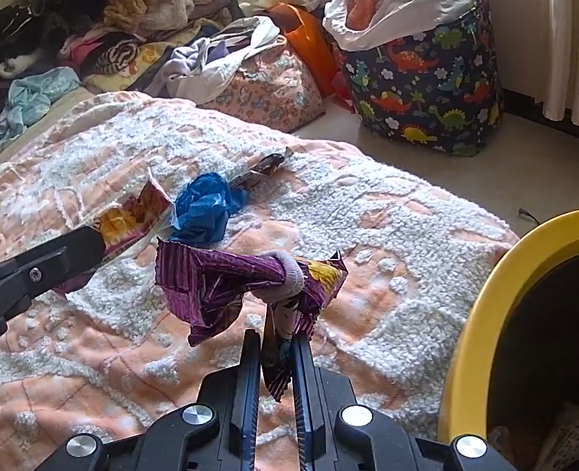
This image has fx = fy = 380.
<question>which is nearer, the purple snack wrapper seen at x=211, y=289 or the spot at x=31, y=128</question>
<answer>The nearer one is the purple snack wrapper seen at x=211, y=289.</answer>
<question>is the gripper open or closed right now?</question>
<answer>closed on a wrapper</answer>
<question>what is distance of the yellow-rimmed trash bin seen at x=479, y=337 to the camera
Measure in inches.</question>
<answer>The yellow-rimmed trash bin seen at x=479, y=337 sits about 6 inches away.</answer>
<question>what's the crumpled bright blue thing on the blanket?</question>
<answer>a crumpled wrapper or piece of plastic</answer>
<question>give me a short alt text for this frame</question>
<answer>Gripper picking up litter from a bed</answer>
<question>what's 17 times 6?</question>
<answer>102</answer>
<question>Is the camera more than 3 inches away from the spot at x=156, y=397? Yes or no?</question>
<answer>yes</answer>
